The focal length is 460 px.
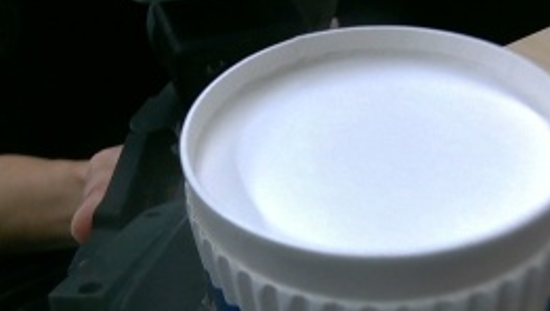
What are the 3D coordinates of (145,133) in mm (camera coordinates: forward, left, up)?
(159, 42, 7)

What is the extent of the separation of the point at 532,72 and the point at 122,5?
47.65 inches

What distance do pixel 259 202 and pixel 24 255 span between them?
0.365 metres

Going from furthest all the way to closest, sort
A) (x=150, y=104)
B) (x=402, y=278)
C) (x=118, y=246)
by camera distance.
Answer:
(x=150, y=104) > (x=118, y=246) > (x=402, y=278)

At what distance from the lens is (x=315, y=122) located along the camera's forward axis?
0.255ft

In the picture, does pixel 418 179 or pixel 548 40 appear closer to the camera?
pixel 418 179

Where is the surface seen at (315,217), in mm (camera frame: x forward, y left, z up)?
(64, -6, -9)

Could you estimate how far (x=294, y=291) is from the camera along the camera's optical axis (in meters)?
0.059

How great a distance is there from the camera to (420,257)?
0.175ft

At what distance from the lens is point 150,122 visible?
16.3 cm

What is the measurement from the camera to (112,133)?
4.278 feet

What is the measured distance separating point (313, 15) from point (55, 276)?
303 millimetres

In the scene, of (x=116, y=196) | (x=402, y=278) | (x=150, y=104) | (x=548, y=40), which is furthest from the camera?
(x=548, y=40)

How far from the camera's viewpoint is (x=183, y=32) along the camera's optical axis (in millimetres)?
142

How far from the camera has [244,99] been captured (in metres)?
0.083

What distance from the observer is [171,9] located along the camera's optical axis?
0.143 metres

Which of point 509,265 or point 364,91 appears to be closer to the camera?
point 509,265

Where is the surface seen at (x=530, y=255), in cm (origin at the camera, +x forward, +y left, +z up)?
(5.7, -3.5, -1.3)

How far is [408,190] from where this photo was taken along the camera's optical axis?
0.065 metres

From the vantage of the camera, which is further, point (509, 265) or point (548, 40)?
point (548, 40)

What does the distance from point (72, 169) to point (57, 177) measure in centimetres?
1.1
